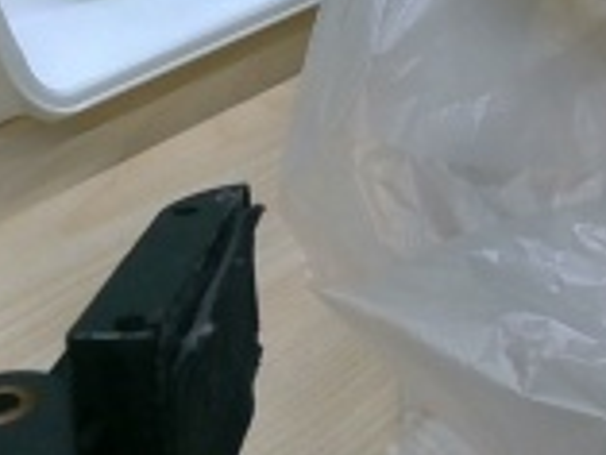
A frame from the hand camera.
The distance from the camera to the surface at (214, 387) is 8.5 cm.
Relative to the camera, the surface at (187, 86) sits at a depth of 29.2 cm.
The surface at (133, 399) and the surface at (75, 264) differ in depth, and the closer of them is the surface at (133, 399).
